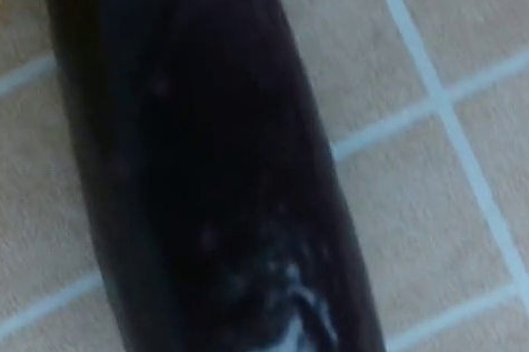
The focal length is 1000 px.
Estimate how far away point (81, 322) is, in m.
0.185
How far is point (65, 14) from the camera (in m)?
0.152
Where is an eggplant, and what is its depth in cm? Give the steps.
Pixel: (219, 213)
Endpoints: (81, 186), (319, 117)
Apparent size = √((319 − 81)² + (186 − 117)²) = 248 px
Actual size ≈ 3.9 cm
Distance = focal length × actual size ÷ apparent size = 1000 × 3.9 ÷ 248 = 15.7 cm
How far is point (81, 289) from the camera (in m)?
0.183
